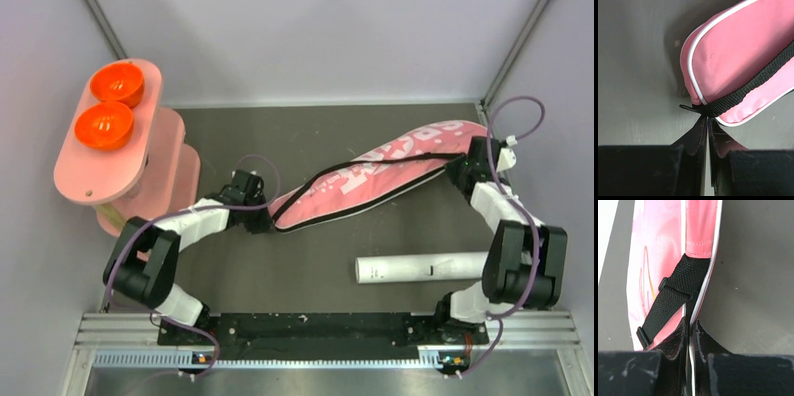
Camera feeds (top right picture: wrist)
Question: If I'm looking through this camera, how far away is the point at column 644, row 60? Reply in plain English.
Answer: The point at column 644, row 60 lies at roughly 0.119 m from the camera.

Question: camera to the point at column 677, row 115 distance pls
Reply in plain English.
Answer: The depth of the point at column 677, row 115 is 0.154 m.

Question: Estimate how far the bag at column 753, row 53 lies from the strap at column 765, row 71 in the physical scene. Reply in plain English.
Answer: The segment joining the strap at column 765, row 71 and the bag at column 753, row 53 has a length of 0.024 m.

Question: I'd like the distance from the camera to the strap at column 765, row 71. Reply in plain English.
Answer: The picture puts the strap at column 765, row 71 at a depth of 0.150 m.

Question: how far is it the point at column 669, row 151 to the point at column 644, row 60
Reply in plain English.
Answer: The estimated distance from the point at column 644, row 60 to the point at column 669, row 151 is 0.099 m.

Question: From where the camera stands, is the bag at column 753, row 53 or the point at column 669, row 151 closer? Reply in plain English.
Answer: In the depth comparison of the bag at column 753, row 53 and the point at column 669, row 151, the closer one is the point at column 669, row 151.

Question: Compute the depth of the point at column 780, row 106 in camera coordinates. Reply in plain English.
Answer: The depth of the point at column 780, row 106 is 0.208 m.

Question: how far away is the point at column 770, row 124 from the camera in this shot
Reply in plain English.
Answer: The estimated depth of the point at column 770, row 124 from the camera is 0.219 m.

